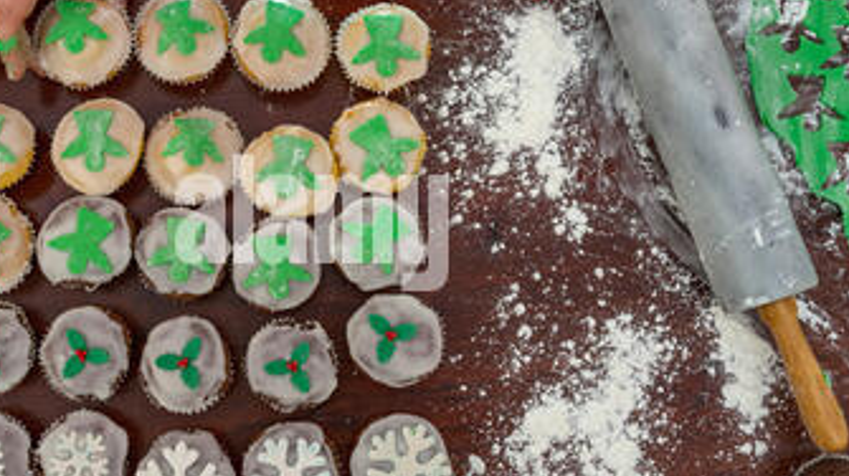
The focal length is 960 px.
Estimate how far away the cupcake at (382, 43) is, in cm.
61.4
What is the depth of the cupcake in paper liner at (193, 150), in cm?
61.0
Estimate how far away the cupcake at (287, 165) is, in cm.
60.7
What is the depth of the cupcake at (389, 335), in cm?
60.0
